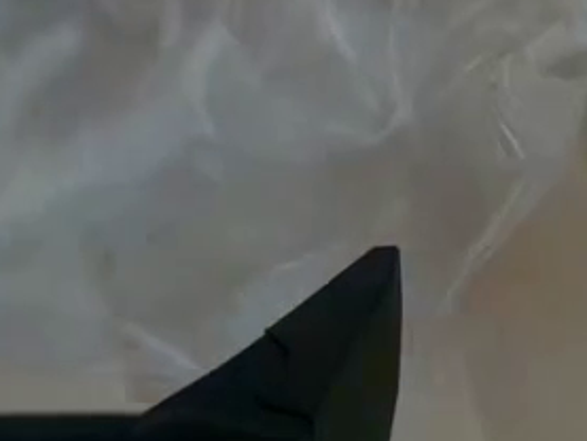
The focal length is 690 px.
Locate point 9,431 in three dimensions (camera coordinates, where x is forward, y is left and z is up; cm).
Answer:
(4.0, 1.4, -1.1)

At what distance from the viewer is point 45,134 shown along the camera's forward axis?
0.196 m

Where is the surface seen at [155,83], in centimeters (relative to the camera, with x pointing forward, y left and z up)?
(18.4, 3.4, 3.5)

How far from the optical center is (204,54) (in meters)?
0.178

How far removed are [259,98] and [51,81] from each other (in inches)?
2.26

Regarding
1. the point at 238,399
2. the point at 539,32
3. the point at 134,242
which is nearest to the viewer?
the point at 238,399

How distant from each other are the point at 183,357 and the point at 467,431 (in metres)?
0.075

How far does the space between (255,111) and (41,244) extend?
70 millimetres

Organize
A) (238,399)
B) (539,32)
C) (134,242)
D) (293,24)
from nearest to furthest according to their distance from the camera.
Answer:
(238,399), (539,32), (293,24), (134,242)

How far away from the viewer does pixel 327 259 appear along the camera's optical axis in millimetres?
175

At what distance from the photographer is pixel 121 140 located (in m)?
0.189

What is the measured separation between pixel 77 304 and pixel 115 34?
0.072 metres

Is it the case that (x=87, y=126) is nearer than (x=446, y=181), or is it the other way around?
(x=446, y=181)

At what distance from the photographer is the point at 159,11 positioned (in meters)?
0.181

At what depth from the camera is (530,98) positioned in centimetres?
15.2

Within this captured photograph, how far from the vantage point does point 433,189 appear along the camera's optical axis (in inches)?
6.42

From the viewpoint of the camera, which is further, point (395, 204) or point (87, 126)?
point (87, 126)

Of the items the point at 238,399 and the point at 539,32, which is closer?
the point at 238,399

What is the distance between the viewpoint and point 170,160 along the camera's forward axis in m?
0.185

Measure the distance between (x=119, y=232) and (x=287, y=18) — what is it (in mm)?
71

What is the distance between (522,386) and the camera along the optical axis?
0.532ft

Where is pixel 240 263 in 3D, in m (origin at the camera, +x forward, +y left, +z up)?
(0.183, 0.012, -0.011)
